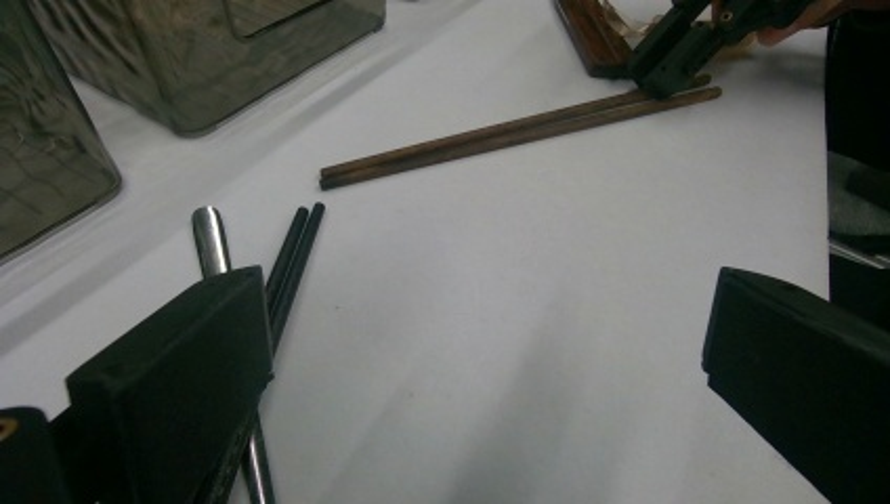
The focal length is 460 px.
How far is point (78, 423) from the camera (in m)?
0.054
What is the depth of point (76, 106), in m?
0.148
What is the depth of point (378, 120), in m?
0.221
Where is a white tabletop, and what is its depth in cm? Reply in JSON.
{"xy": [504, 316], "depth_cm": 16.2}
